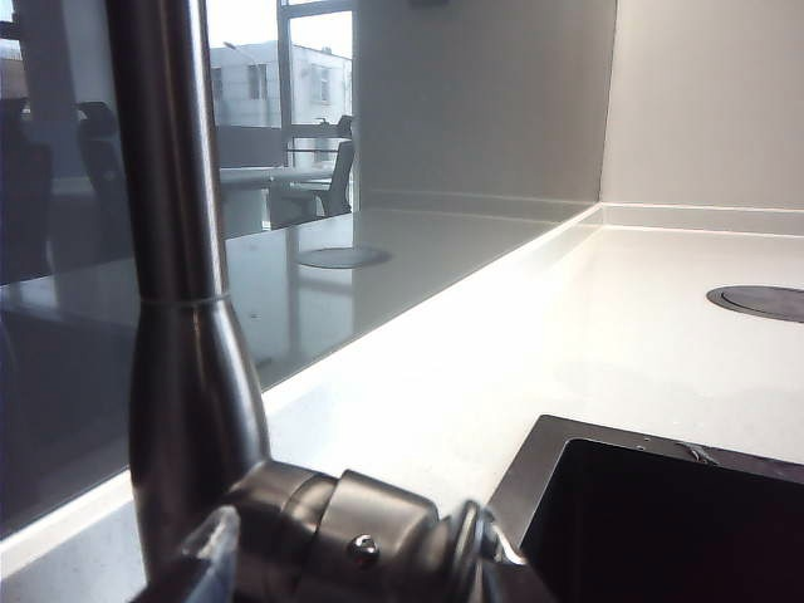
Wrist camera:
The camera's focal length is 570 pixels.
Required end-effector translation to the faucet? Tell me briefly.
Move 1 centimeter left, 4 centimeters down and 3 centimeters forward.

